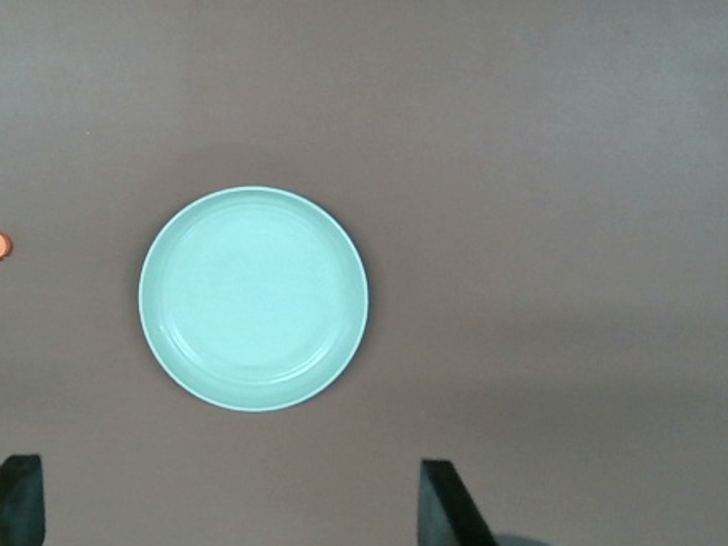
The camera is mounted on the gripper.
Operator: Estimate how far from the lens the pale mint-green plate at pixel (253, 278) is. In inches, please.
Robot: 22.4 in
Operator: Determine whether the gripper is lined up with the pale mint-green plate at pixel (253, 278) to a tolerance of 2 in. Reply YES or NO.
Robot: YES
